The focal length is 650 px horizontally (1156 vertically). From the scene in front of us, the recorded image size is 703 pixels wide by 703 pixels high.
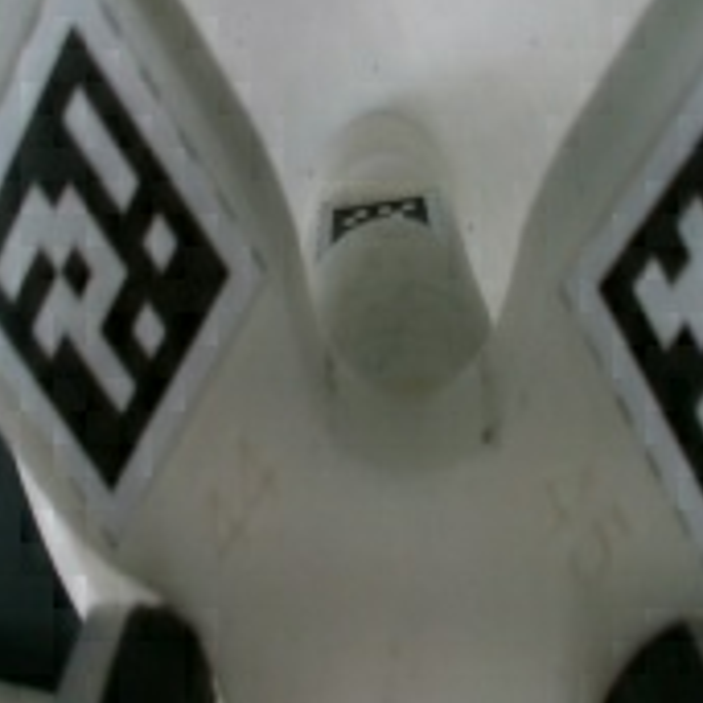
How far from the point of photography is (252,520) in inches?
2.71

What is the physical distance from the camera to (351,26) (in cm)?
16.5

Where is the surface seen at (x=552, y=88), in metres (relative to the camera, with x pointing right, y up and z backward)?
(0.053, 0.039, -0.169)

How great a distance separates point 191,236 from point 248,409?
1.2cm

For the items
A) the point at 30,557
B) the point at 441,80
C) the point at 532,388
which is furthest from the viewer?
the point at 30,557

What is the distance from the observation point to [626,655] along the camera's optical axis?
2.84 inches

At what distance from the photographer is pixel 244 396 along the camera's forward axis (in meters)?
0.066

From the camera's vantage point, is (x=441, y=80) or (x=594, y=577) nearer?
(x=594, y=577)

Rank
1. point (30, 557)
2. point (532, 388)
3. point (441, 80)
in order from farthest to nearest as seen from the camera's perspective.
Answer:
point (30, 557)
point (441, 80)
point (532, 388)

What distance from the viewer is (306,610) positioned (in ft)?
0.234

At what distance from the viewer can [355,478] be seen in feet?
0.223

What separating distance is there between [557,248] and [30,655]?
19.9cm

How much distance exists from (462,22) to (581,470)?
0.370 ft

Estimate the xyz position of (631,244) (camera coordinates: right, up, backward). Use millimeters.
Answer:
(26, 6, -60)

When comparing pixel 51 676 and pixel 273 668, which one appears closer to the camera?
pixel 273 668

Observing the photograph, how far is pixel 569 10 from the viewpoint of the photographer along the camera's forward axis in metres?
0.164

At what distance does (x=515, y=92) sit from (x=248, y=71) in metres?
0.070

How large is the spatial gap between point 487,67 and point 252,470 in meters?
0.120

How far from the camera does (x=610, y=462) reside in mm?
66

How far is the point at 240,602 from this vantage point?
7.1 cm

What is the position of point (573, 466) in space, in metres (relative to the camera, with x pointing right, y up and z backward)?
(0.023, -0.007, -0.066)

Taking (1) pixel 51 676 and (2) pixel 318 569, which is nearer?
(2) pixel 318 569

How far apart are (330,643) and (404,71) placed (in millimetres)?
113
